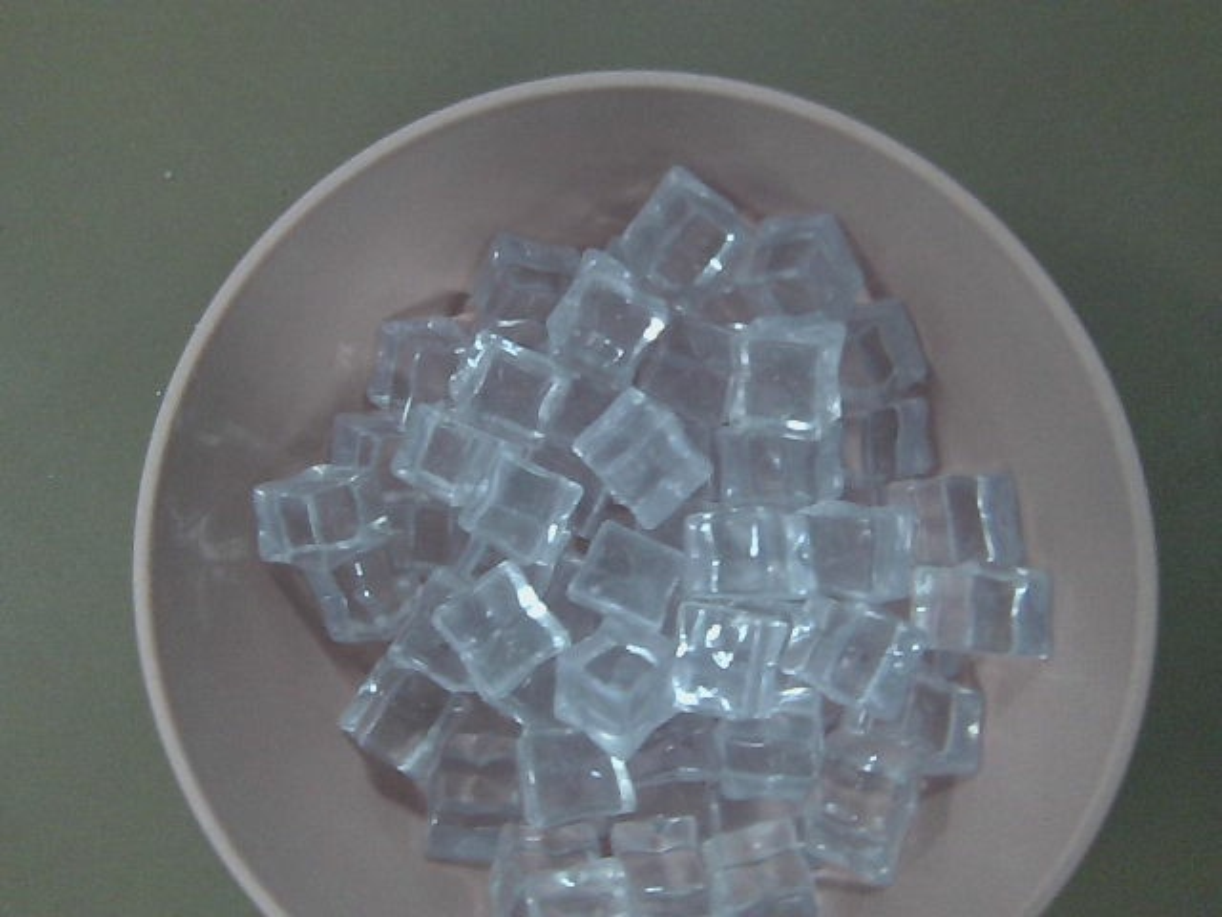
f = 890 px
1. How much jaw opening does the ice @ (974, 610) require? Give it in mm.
19
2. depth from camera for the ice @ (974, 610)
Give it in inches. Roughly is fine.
8
